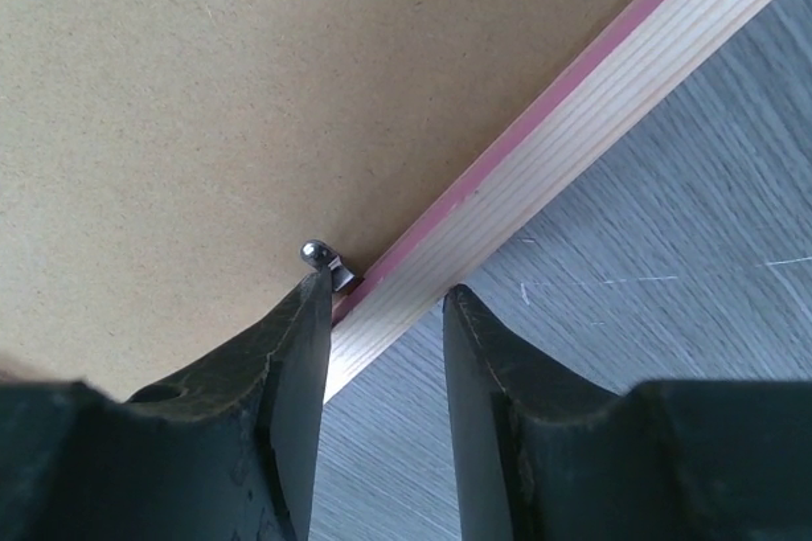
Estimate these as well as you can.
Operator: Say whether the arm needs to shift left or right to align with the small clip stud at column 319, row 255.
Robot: From what I can see, left.
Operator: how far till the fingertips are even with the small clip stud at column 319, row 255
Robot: 0.8 centimeters.
